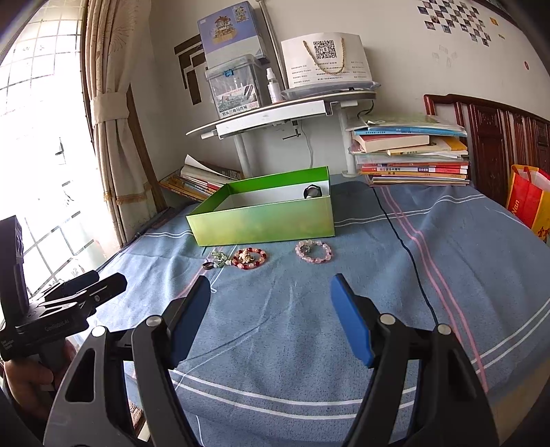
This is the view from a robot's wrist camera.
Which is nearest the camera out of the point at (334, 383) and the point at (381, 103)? point at (334, 383)
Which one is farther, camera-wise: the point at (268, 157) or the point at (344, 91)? point at (268, 157)
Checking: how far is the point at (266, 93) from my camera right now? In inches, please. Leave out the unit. 20.2
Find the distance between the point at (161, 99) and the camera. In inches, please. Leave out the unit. 26.4
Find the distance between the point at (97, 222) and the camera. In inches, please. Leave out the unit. 21.2
